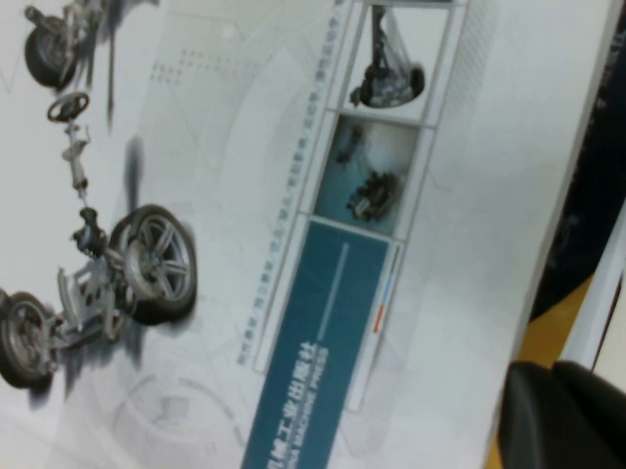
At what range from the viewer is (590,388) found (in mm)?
102

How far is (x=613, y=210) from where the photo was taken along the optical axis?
136 millimetres

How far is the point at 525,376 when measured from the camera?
108 millimetres

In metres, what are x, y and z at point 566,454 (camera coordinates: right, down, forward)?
(0.035, 0.028, 0.082)

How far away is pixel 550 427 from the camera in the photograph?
89 millimetres

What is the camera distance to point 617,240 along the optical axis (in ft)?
0.445

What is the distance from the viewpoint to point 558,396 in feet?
0.323

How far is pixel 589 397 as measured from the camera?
0.099 meters

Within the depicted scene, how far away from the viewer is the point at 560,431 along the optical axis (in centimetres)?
8.8

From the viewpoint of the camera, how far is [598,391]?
3.98 inches
